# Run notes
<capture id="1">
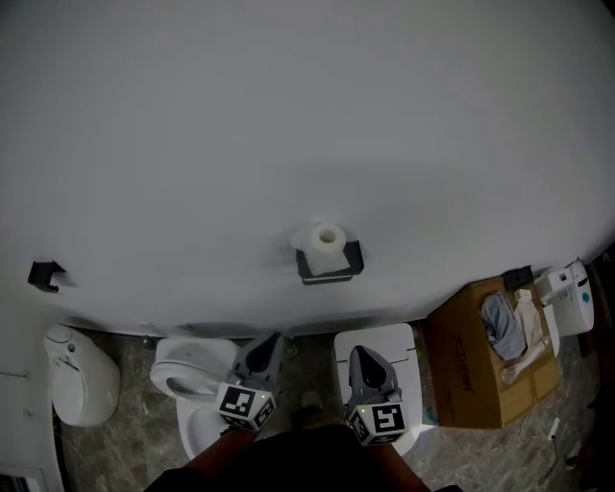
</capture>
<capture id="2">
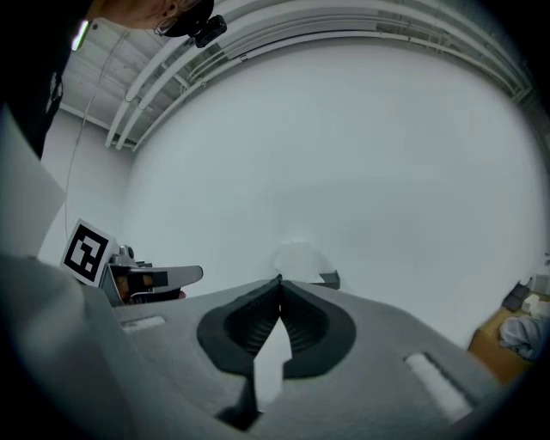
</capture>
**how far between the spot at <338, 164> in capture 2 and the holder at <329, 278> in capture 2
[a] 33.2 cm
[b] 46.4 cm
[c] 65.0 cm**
a

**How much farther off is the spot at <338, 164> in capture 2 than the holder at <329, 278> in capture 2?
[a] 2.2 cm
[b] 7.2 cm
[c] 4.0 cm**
b

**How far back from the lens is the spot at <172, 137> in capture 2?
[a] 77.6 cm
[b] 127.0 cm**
a

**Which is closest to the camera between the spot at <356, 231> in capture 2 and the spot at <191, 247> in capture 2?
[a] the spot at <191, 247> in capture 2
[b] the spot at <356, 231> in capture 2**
b

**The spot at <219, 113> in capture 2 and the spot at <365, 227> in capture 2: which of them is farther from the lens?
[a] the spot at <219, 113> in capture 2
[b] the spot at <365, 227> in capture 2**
a

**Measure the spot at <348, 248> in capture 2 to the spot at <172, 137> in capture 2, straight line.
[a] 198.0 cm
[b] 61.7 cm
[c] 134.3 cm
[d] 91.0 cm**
c

